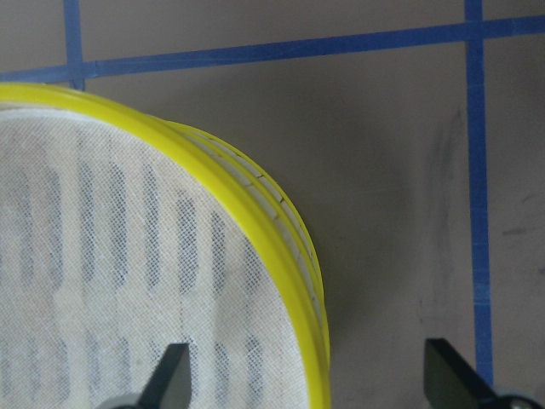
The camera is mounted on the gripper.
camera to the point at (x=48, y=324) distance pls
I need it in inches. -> Roughly 6.6 in.
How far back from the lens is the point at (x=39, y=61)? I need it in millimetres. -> Roughly 248 mm.
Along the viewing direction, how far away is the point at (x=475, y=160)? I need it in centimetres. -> Roughly 23.1 cm.
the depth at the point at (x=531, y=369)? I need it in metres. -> Roughly 0.238 m.
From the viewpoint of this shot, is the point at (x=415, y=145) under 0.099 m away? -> No.
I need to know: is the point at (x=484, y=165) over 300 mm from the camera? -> No.
